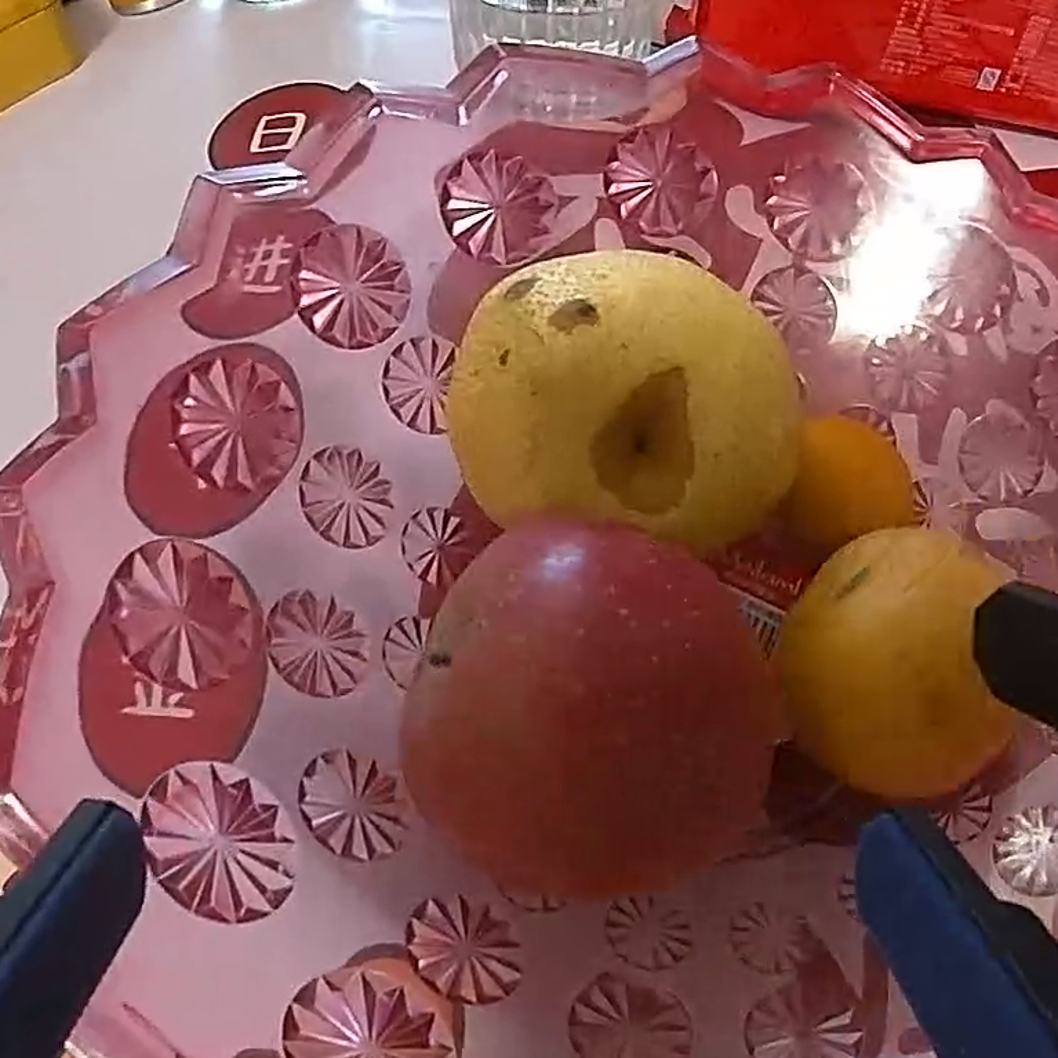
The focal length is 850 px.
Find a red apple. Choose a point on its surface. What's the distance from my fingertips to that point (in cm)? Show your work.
Where the fingertips would meet: at (488, 791), depth ≈ 13.1 cm
Red apple: at (591, 716), depth ≈ 11.8 cm
Forward = object depth - fingertip depth = 11.8 - 13.1 = -1.3 cm
Right of the fingertips ≈ 1.4 cm
Down from the fingertips ≈ -1.4 cm
Straight-line distance = √(forward² + right² + down²) = √((-1.3)² + 1.4² + (-1.4)²) = 2.4 cm
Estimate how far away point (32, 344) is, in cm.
23.7
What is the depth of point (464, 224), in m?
0.193
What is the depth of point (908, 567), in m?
0.144
